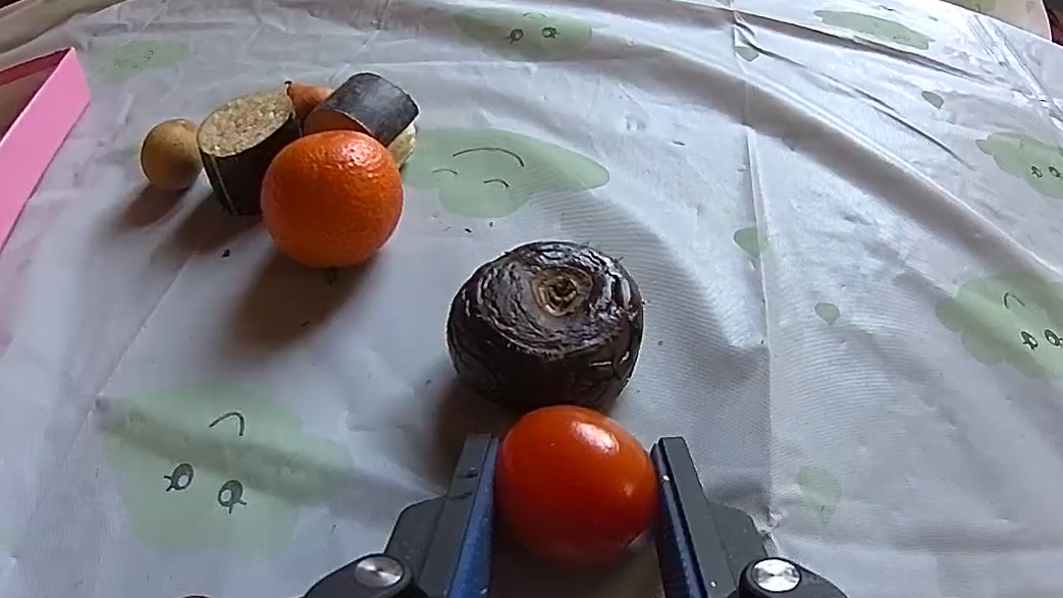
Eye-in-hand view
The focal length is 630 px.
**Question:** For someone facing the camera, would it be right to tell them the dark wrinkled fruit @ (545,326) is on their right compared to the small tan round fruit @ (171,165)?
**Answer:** no

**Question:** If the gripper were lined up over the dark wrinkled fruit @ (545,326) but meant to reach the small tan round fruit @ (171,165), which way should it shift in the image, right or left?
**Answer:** left

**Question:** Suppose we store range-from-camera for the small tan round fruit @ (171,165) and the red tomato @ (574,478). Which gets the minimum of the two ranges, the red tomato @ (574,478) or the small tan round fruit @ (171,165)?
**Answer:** the red tomato

